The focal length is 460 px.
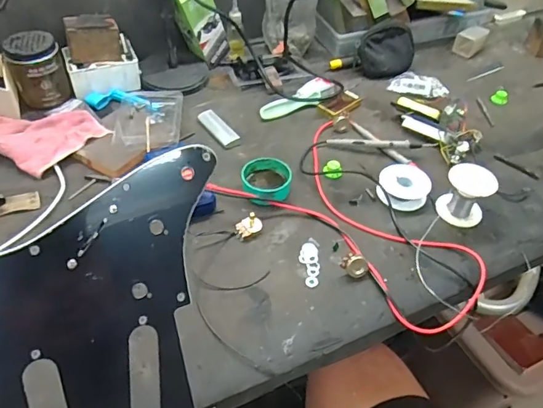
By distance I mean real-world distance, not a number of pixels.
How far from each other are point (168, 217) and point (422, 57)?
692 mm

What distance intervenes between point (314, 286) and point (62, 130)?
39.6cm

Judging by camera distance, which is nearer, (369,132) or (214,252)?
(214,252)

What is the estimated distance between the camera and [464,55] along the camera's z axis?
2.773 ft

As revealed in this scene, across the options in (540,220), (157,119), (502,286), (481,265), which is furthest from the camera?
(502,286)

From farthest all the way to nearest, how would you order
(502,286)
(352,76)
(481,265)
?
(502,286), (352,76), (481,265)

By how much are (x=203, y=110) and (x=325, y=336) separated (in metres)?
0.403

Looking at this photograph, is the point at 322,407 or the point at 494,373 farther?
the point at 494,373

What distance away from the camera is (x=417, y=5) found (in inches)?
31.63

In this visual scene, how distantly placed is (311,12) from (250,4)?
109mm

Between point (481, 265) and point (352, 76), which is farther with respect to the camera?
point (352, 76)

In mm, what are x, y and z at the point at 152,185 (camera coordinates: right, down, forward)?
(-80, -13, 309)

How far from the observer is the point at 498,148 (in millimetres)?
686

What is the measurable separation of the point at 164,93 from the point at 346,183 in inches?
12.88

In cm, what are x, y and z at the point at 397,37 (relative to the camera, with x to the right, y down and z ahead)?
(21.2, -27.9, 77.5)

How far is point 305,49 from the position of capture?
2.709ft

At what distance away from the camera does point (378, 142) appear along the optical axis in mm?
639

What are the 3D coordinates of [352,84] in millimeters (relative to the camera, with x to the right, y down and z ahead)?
(138, -204, 788)

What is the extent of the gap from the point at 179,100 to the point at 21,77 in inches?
9.16

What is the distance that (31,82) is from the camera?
0.668 meters

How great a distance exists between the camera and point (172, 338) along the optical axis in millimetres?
311

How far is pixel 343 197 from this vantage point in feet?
1.910

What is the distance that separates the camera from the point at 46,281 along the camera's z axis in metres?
0.275
